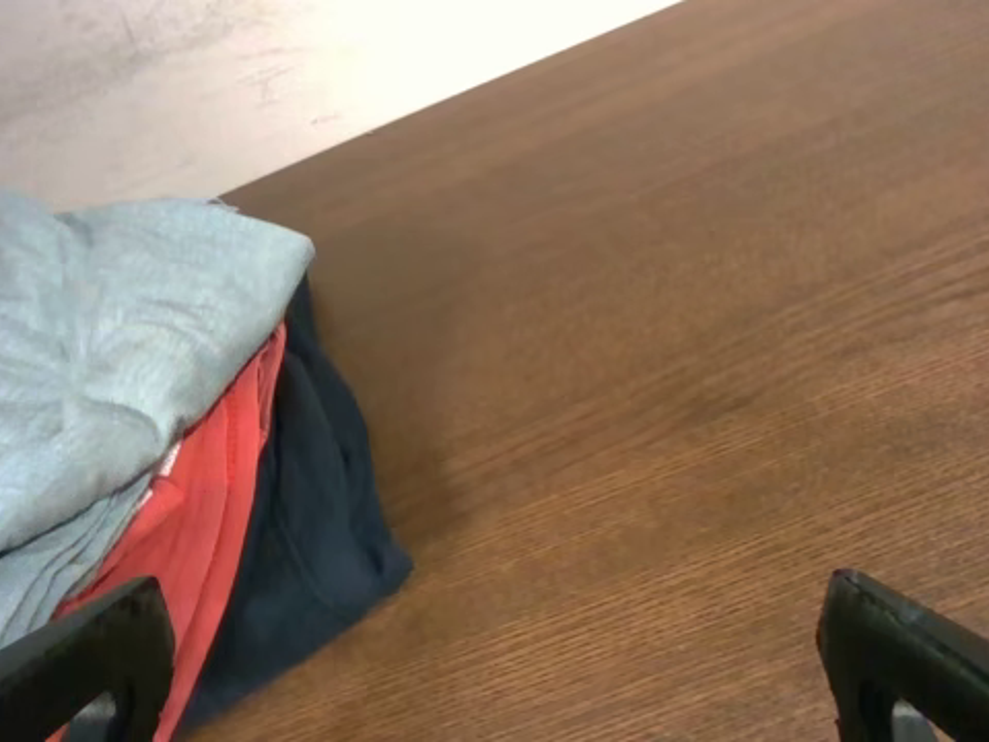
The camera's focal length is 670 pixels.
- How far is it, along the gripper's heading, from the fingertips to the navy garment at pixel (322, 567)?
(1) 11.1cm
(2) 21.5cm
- 1
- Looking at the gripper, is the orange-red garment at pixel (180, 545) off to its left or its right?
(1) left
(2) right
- 1
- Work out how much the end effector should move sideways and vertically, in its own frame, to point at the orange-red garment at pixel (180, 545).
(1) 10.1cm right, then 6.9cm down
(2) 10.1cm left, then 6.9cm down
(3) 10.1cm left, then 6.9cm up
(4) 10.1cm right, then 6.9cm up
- 2
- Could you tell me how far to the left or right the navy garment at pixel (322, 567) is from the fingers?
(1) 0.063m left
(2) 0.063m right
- 1
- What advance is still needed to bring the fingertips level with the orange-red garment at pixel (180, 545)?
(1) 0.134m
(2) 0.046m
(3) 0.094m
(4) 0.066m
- 3
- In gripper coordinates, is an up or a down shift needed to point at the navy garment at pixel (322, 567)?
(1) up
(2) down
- 2
